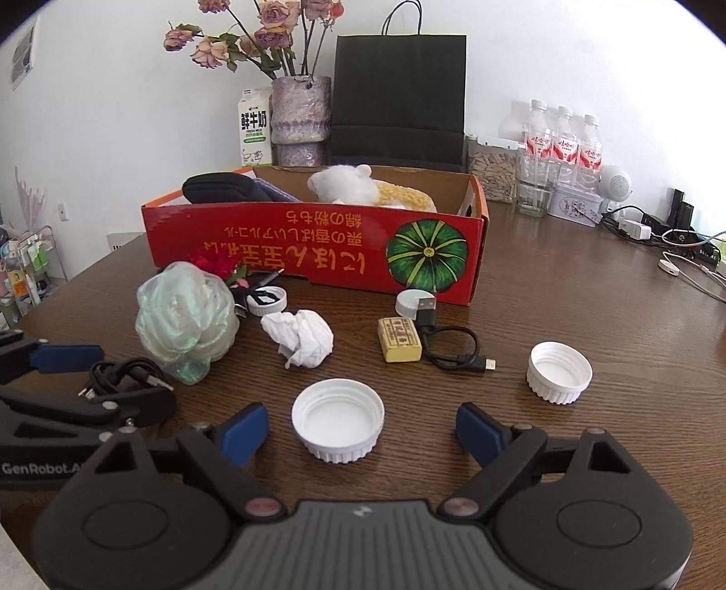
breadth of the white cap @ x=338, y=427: 41mm
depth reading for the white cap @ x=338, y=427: 148mm
